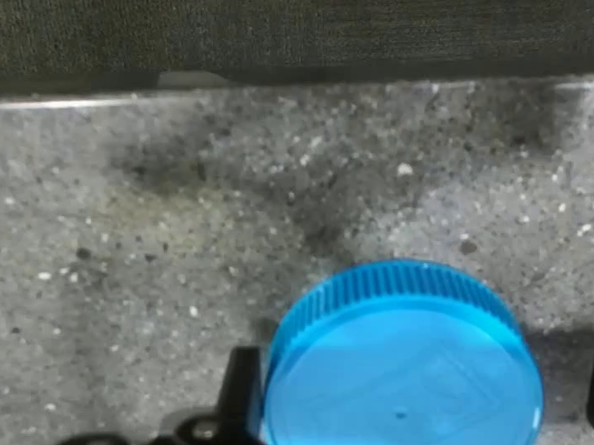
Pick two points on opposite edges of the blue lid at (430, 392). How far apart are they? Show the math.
Real size ≈ 7.0 cm
Endpoints: (282, 319), (533, 444)
Size in pixels = √((533 - 282)² + (444 - 319)²) = 280 px
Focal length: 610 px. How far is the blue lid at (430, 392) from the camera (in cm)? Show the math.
Depth = focal length × real size / size in pixels = 610 × 7.0 / 280 = 15.2 cm
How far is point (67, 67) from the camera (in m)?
1.058
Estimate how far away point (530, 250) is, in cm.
15.6
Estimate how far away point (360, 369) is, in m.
0.145
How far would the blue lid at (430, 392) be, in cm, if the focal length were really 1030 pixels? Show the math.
Depth = focal length × real size / size in pixels = 1030 × 7.0 / 280 = 25.8 cm
